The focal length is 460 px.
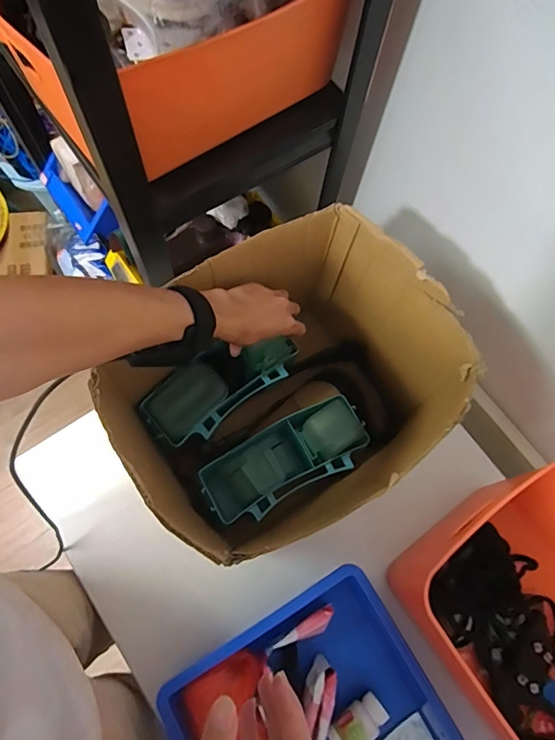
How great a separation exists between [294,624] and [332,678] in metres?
0.07

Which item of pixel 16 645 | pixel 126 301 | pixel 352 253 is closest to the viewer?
pixel 126 301

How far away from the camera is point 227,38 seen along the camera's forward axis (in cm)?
42.7

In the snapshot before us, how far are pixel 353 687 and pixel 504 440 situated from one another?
463mm

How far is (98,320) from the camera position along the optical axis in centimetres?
31.5

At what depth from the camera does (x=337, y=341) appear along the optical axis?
2.324 ft

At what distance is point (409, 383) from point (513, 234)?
0.34 m

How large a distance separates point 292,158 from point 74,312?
42.8cm

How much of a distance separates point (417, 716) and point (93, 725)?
41.9cm

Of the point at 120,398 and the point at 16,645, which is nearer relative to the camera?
the point at 16,645

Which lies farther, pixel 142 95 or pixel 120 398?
pixel 120 398

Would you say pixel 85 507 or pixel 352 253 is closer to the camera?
pixel 352 253

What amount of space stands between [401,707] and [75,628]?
43.4 cm

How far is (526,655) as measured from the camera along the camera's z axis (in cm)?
61.4

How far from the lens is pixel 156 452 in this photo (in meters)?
0.64

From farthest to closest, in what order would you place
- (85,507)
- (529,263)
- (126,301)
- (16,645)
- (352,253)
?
(529,263), (85,507), (352,253), (16,645), (126,301)

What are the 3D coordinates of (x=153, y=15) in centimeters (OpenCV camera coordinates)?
(-11.9, -34.0, 44.5)

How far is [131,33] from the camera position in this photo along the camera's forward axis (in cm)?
44.5

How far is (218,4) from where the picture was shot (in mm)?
450

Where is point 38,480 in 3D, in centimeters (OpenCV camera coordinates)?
(-35.4, 16.4, 68.7)

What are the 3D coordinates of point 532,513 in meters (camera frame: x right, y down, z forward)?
(0.378, 0.212, 0.686)

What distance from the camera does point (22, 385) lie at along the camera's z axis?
298mm

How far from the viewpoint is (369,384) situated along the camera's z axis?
70.4 centimetres
